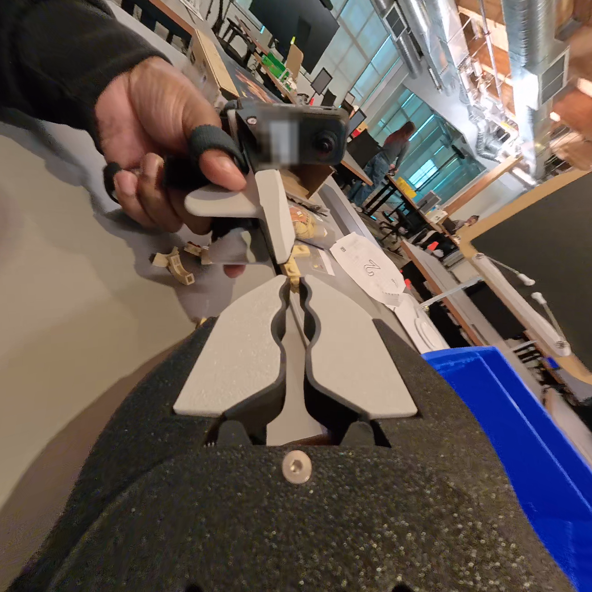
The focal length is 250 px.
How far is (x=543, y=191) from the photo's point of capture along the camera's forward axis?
46.8 centimetres

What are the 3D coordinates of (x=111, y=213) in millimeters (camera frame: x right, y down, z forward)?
(-154, -69, 207)

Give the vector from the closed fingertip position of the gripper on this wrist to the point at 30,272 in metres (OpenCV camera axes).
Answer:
(-0.157, -0.005, 0.003)

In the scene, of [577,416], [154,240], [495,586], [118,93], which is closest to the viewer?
[495,586]

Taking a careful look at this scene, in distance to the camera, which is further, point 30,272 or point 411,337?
point 411,337

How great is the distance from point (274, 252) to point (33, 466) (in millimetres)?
144

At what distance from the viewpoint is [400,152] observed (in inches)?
147.63

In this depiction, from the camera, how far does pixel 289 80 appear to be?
10.157 ft

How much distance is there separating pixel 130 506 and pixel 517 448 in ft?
1.49

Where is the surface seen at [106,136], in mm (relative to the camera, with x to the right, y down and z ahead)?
(-135, -114, 177)

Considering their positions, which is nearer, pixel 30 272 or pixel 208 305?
pixel 30 272

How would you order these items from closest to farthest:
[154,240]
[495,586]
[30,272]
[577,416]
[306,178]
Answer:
[495,586] → [30,272] → [154,240] → [306,178] → [577,416]

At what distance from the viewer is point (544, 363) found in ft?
9.46

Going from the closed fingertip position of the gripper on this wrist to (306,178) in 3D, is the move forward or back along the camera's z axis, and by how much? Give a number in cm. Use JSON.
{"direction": "forward", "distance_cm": 43.0}

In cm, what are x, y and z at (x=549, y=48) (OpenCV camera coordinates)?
(288.2, -281.2, 282.3)

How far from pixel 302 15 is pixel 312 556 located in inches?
242.04

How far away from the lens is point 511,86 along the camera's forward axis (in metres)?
4.38

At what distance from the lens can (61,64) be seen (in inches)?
6.28

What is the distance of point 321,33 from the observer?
4376 millimetres

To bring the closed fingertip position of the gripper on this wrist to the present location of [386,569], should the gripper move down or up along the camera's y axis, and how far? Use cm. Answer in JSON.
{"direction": "down", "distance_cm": 5.2}

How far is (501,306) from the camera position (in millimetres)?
2200

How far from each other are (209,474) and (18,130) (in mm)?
302

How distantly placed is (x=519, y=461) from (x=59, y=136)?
0.62 meters

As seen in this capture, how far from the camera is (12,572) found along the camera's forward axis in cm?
9.0

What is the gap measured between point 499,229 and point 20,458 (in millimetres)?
673

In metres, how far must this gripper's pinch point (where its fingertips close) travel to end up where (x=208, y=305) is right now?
0.10

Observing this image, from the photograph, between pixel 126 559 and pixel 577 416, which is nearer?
pixel 126 559
